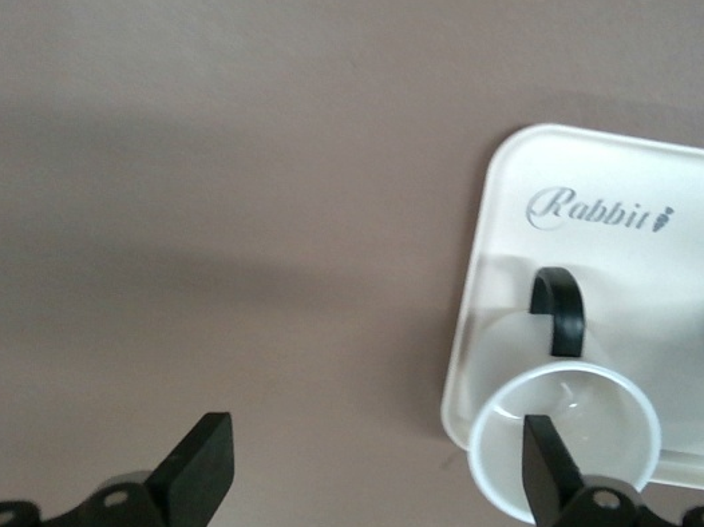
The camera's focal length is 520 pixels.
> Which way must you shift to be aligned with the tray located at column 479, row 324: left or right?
right
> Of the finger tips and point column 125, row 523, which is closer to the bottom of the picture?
point column 125, row 523
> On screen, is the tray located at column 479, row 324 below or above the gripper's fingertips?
above
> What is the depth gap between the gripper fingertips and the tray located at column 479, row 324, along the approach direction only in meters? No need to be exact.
0.17 metres
